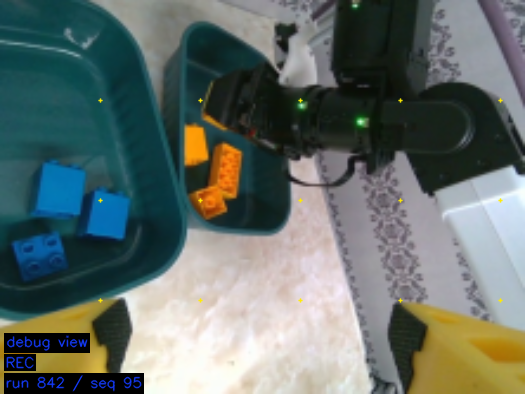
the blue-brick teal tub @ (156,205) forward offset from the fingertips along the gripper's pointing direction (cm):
21.0
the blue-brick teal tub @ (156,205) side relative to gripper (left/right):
left
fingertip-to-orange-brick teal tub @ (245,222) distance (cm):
33.8
